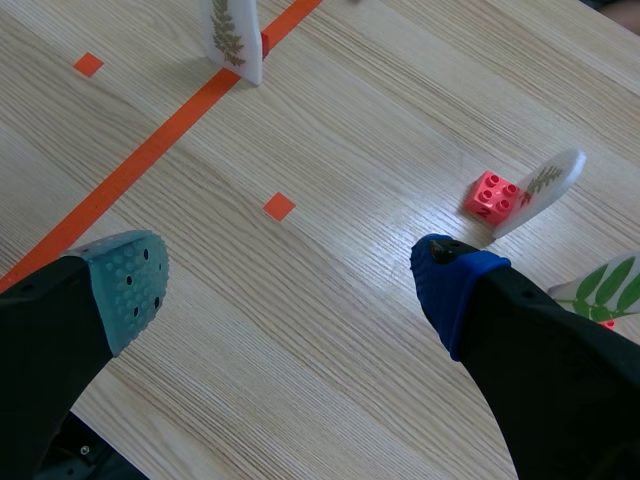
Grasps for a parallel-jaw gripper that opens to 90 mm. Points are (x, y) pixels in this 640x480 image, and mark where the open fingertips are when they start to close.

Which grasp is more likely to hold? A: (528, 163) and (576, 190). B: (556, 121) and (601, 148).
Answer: A

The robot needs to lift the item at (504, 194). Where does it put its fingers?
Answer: [[546, 222], [549, 141]]

